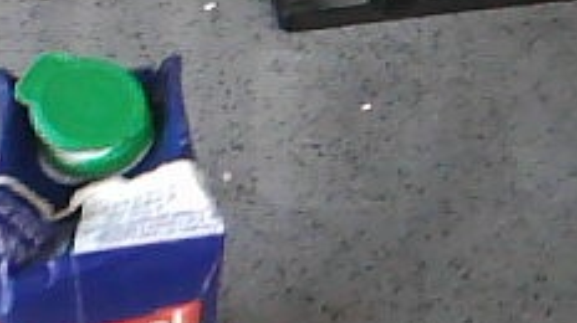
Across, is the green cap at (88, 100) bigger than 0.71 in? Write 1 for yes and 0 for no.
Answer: 1
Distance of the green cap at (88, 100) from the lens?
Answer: The camera is 12.9 in from the green cap at (88, 100).
